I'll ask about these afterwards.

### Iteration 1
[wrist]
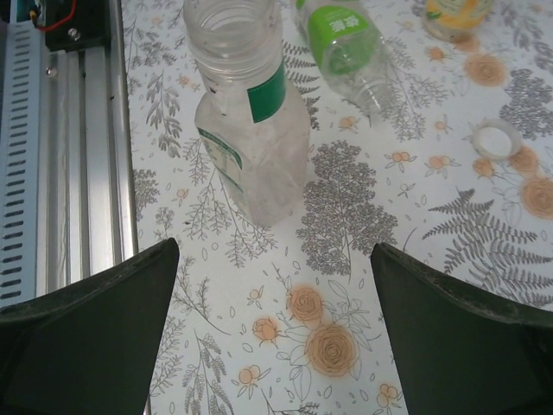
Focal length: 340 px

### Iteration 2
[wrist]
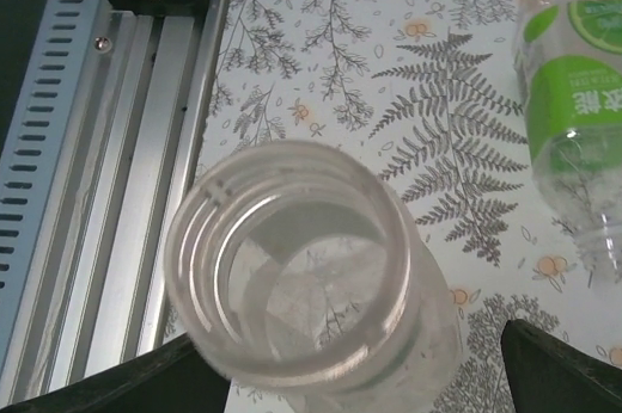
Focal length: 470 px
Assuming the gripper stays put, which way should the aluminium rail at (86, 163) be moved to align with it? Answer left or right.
right
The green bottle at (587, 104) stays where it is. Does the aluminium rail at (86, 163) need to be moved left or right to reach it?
right
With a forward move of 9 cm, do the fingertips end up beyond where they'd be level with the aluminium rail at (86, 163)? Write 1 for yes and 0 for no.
0
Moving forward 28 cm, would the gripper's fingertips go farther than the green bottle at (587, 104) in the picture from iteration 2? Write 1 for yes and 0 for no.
1
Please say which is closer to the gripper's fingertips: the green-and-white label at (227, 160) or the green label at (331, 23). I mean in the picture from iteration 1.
green-and-white label
